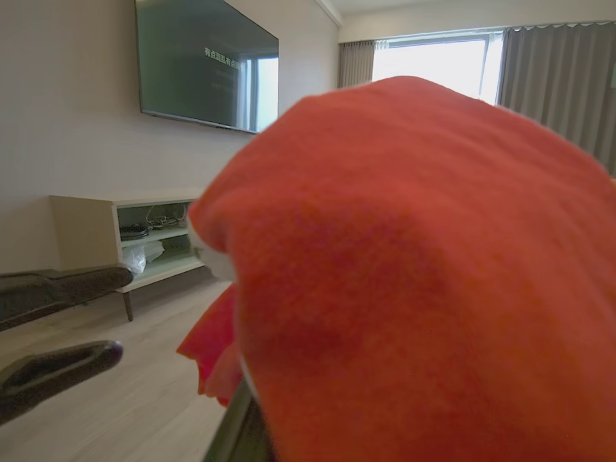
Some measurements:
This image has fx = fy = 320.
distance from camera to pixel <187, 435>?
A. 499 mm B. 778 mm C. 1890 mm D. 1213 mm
B. 778 mm
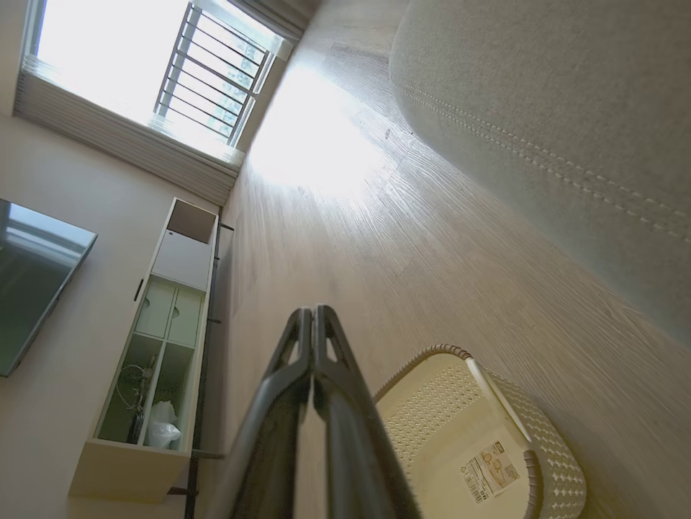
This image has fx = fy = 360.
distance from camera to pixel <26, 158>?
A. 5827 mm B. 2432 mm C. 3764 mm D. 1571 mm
B. 2432 mm
